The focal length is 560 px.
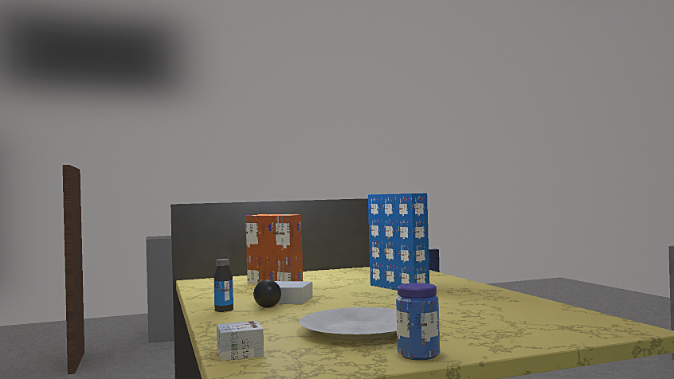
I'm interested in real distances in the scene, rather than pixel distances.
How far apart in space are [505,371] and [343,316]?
1.262ft

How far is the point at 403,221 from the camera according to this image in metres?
1.50

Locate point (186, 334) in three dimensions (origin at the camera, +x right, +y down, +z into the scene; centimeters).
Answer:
(-49.4, 47.6, 183.5)

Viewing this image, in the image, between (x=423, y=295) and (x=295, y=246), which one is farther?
(x=295, y=246)

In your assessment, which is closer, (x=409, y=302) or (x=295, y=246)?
(x=409, y=302)

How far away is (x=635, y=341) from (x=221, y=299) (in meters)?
0.85

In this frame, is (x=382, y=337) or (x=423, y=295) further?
(x=382, y=337)

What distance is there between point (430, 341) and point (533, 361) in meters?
0.17

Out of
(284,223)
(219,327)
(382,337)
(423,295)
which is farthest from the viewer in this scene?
(284,223)

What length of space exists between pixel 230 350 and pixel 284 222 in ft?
2.43

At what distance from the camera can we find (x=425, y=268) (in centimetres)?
149.5

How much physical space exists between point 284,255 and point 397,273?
339 mm

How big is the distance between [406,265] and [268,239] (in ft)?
1.42

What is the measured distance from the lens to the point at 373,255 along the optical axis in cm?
161.1

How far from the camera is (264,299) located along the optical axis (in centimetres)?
130.9

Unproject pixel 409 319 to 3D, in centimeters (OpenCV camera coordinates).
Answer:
(11.5, 20.7, 88.4)

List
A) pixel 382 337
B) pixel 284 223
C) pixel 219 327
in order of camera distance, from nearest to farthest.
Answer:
1. pixel 219 327
2. pixel 382 337
3. pixel 284 223

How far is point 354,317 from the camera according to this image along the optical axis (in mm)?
1169

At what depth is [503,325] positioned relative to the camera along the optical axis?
3.616 feet

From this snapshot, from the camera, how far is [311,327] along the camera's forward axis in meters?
1.06

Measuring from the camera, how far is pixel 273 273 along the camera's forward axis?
165.5 cm

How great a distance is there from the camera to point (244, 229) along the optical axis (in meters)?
1.90

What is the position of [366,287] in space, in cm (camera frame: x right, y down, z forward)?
(8.3, 28.0, 158.7)
